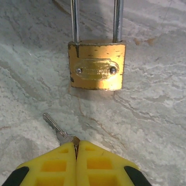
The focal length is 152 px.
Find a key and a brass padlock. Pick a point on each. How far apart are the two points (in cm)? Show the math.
Key: at (55, 128), depth: about 10.0 cm
Brass padlock: at (97, 66), depth: about 7.8 cm
Difference across the image: about 4.4 cm
Depth difference = 10.0 - 7.8 = 2.2 cm
Total distance = sqrt(difference across the image^2 + depth difference^2) = sqrt(4.4^2 + 2.2^2) = 4.9 cm
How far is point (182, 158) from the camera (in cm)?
8.6
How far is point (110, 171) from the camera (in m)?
0.060
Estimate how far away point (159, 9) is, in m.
0.090
